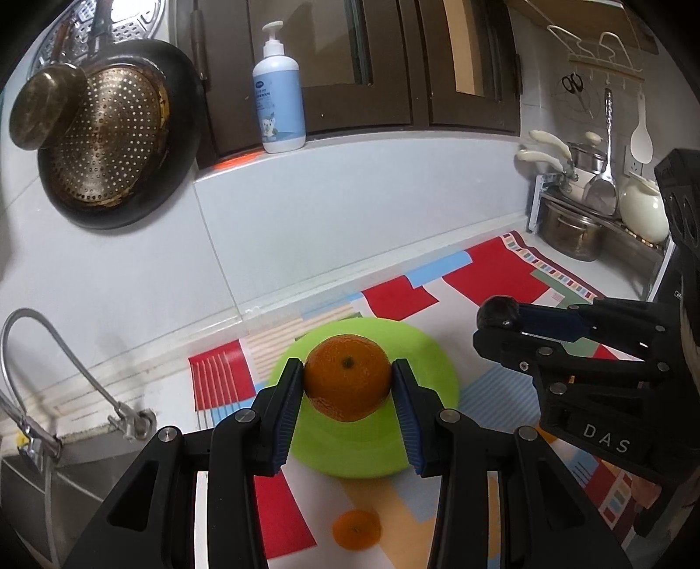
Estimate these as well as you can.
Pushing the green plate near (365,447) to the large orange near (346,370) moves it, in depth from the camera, closer
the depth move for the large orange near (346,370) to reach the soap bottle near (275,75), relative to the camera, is farther
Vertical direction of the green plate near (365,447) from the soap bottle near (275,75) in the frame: down
